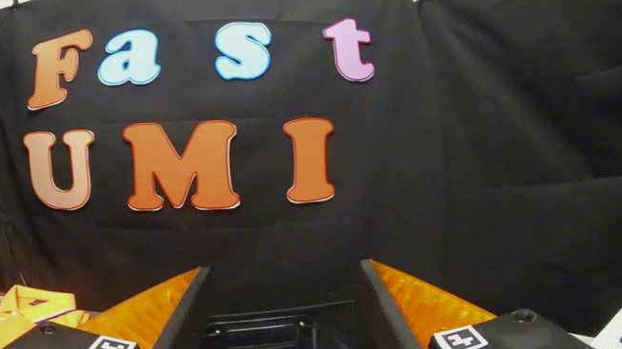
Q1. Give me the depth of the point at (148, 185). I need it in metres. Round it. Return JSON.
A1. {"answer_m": 0.90}

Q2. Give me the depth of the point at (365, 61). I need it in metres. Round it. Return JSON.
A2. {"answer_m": 1.16}

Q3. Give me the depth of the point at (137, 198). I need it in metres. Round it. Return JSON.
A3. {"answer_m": 0.89}

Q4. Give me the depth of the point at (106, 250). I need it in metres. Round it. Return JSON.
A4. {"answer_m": 0.86}

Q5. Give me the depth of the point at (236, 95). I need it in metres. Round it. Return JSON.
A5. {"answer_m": 1.00}

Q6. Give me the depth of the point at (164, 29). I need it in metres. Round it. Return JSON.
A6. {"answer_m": 0.92}

